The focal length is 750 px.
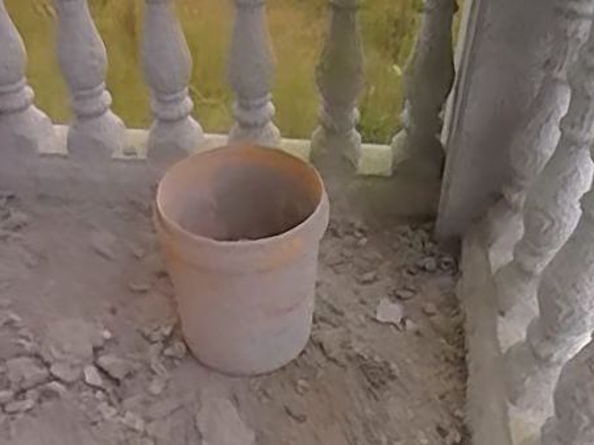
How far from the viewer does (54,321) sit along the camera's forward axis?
1461 mm

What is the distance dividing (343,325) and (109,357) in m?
0.44

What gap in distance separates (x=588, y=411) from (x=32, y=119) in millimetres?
1229

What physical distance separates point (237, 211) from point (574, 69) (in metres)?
0.63

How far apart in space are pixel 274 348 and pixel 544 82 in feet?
2.11

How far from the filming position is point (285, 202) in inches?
55.11

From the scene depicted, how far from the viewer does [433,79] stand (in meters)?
1.39

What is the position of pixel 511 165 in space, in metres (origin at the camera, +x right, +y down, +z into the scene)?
(0.388, -0.104, 1.353)

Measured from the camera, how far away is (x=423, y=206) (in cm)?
156.5

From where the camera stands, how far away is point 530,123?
4.162 feet

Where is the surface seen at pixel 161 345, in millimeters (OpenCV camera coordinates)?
(-255, 232, 1398)

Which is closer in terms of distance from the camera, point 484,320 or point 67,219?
point 484,320

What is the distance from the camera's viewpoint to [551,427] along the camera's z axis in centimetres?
99.9

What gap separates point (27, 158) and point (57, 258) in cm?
23.2

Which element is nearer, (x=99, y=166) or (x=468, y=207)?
(x=468, y=207)

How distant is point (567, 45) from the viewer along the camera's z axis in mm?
1123

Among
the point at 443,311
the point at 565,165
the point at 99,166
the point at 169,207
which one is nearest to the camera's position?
the point at 565,165

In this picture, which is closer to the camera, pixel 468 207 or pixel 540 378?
pixel 540 378

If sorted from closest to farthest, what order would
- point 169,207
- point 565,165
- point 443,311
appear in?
point 565,165 < point 169,207 < point 443,311

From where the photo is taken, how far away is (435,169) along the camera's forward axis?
1.52m

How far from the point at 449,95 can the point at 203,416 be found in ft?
2.44

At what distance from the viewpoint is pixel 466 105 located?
1.34 m

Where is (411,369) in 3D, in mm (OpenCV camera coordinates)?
(212, 272, 1381)
